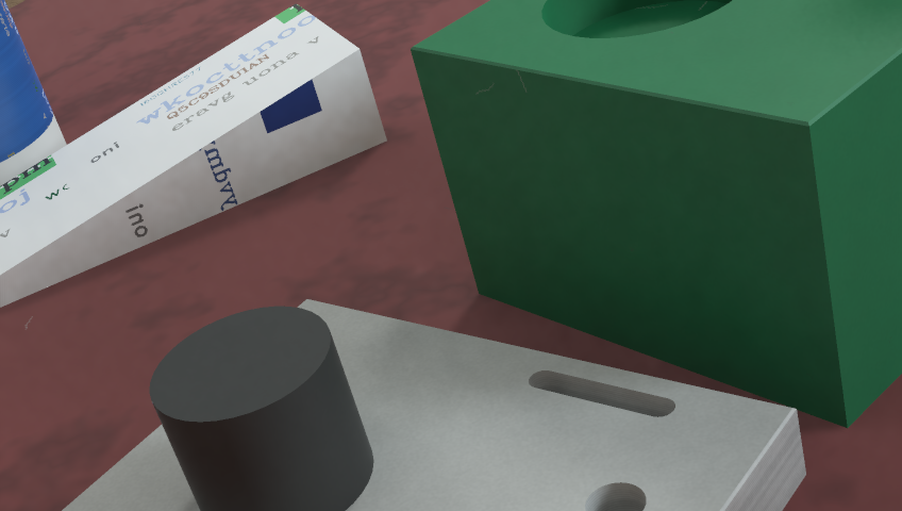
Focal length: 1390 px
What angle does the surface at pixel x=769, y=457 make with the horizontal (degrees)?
around 89 deg

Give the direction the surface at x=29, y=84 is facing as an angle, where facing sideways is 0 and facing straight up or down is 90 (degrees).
around 0 deg

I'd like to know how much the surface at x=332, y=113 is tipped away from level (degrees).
around 90 deg

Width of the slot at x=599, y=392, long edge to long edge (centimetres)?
around 0.6 centimetres

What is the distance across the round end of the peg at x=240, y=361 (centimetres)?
around 3.4 centimetres

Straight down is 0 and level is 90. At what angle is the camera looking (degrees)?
around 60 deg

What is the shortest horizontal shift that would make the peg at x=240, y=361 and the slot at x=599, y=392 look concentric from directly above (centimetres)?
around 6.2 centimetres

